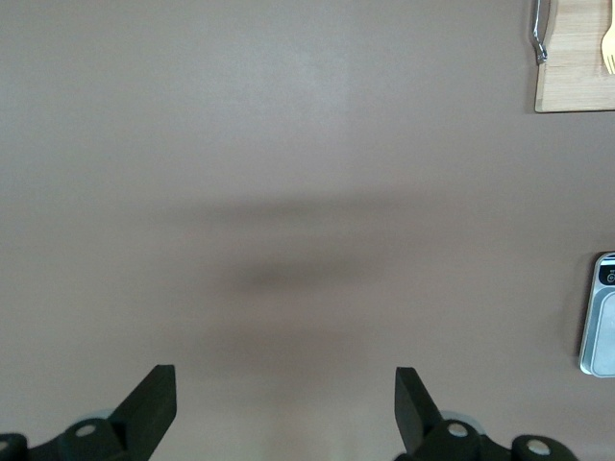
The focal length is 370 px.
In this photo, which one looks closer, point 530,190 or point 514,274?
point 530,190

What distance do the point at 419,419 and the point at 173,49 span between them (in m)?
0.489

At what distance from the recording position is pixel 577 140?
50.4 centimetres

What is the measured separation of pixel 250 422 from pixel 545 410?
49.6 cm

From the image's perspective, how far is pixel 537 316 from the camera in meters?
0.575

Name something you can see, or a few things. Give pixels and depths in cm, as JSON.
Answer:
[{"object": "scale", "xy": [600, 316], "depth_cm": 54.7}, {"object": "cutting board", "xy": [577, 58], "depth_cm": 47.6}]

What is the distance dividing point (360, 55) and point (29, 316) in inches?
23.41

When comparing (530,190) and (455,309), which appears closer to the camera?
(530,190)

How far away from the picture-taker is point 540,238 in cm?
54.1

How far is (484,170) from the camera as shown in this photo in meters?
0.511

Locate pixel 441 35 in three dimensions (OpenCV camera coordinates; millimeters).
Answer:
(164, -250, 463)

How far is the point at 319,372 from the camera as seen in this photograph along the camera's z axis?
0.587 meters

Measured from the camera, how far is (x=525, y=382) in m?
0.607

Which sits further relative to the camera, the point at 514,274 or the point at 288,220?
the point at 514,274

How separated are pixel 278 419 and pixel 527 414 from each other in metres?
0.420

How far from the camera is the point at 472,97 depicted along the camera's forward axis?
0.485m

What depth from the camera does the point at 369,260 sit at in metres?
0.540

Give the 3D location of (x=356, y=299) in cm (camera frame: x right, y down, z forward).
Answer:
(6.8, 9.6, 55.5)
